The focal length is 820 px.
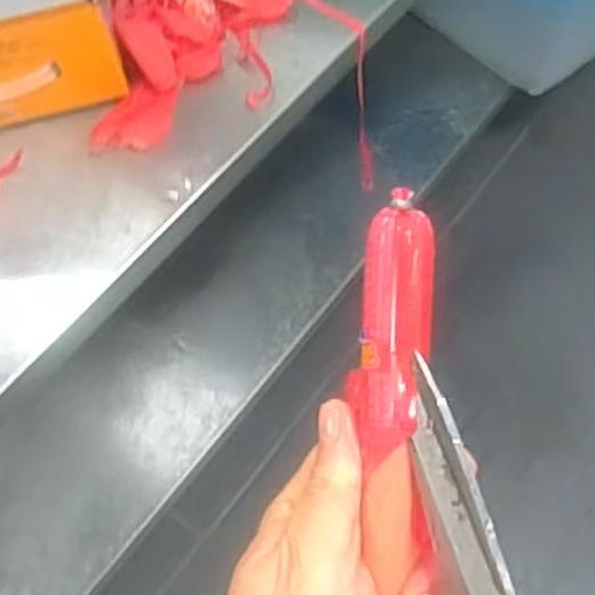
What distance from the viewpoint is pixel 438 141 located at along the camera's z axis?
1.479m

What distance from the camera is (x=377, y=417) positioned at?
26.5 centimetres

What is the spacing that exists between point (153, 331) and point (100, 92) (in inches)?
22.82

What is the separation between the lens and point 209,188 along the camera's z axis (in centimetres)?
72.2

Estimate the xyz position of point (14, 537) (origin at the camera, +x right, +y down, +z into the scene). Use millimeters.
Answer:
(-393, 331, 1167)

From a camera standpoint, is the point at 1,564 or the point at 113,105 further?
the point at 1,564

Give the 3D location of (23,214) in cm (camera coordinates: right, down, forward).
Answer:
(-23.4, -7.1, 70.5)

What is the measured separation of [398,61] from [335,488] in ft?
3.983

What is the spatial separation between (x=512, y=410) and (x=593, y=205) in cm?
46.4

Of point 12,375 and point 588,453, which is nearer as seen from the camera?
point 12,375

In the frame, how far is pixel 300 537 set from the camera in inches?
10.63

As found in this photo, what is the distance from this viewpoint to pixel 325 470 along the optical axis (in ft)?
0.896

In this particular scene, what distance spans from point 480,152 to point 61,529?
1050 millimetres

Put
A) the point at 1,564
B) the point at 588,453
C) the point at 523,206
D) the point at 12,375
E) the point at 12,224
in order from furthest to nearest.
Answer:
the point at 523,206 → the point at 588,453 → the point at 1,564 → the point at 12,224 → the point at 12,375

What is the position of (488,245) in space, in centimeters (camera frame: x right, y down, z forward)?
(37.5, -10.3, 161.4)

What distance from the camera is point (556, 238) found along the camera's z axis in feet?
5.285

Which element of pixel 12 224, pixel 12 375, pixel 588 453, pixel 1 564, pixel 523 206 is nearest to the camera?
pixel 12 375

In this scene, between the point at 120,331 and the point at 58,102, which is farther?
the point at 120,331

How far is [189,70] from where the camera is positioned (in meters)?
0.782

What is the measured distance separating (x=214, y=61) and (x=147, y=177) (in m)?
0.144

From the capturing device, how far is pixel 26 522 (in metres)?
1.170

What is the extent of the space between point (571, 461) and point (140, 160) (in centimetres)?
91.8

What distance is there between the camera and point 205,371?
1.289 m
